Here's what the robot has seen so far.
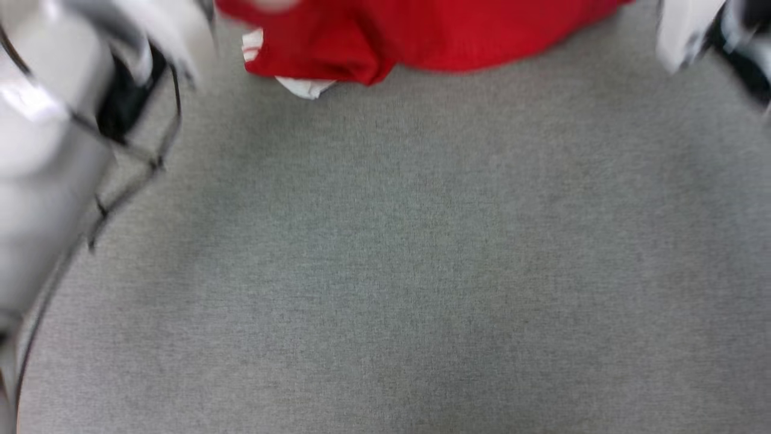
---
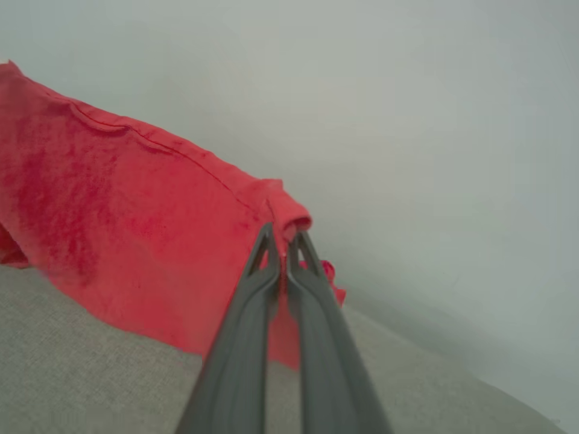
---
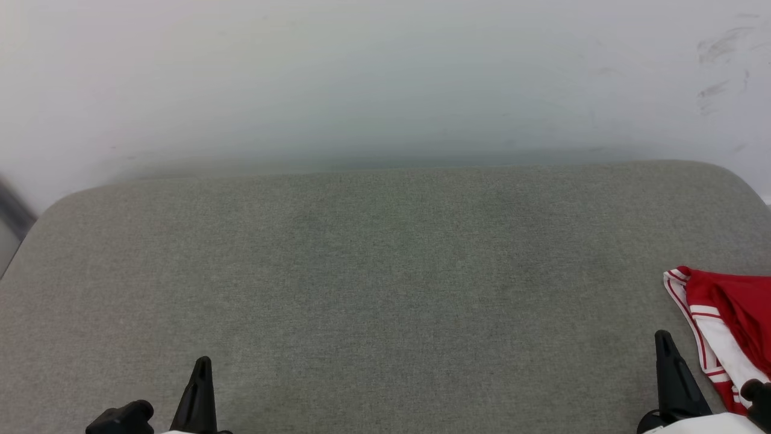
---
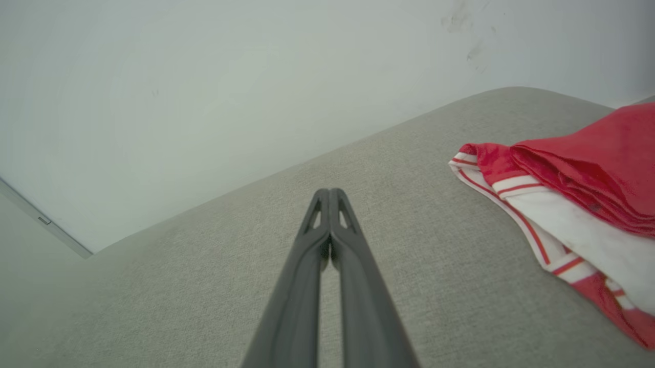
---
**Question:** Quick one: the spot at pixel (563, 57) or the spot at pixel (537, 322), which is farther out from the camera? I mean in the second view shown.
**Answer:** the spot at pixel (537, 322)

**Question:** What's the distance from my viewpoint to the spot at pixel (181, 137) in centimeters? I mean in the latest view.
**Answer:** 69.5 cm

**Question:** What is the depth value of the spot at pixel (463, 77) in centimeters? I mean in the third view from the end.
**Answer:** 27.7 cm

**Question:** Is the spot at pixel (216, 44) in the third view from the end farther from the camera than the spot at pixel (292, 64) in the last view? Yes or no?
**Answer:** no

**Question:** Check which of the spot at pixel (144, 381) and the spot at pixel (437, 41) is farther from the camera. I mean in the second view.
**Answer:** the spot at pixel (437, 41)

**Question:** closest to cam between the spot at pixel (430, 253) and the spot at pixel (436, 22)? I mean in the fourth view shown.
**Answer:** the spot at pixel (430, 253)

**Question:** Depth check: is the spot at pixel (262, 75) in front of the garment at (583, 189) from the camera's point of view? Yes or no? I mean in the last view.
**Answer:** no

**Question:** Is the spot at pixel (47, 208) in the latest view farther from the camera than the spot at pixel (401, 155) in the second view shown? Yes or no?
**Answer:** yes

